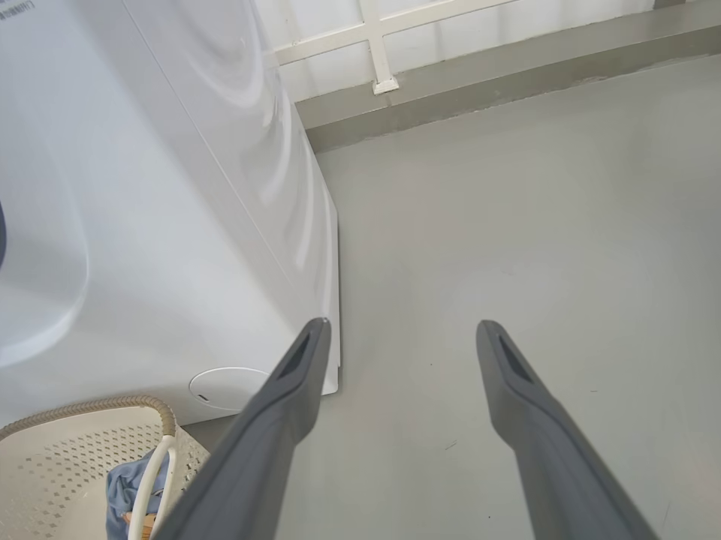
So which is further, the spot at pixel column 77, row 367 or the spot at pixel column 264, row 260? Tell me briefly.
The spot at pixel column 77, row 367, by depth.
Given 50 cm, is the spot at pixel column 399, row 34 nearer the camera than that? True or false?
false
what's the real distance the spot at pixel column 77, row 367 to the spot at pixel column 399, row 34
Tell me briefly.
Somewhere around 102.4 cm.
does the camera sit more than 15 cm from the spot at pixel column 244, row 166
True or false?
true
Give me the range from the camera to the spot at pixel column 224, row 73. Tell me briefly.
About 34.8 cm from the camera.
Estimate depth: the spot at pixel column 248, row 382. Tell me briefly.
Somewhere near 43.7 cm.
Say the depth of the spot at pixel column 696, row 375. Answer in a sentence.
I'd estimate 36.1 cm.
how far between the spot at pixel column 248, row 382 and the spot at pixel column 696, row 375
Tell me briefly.
Just about 49.3 cm.
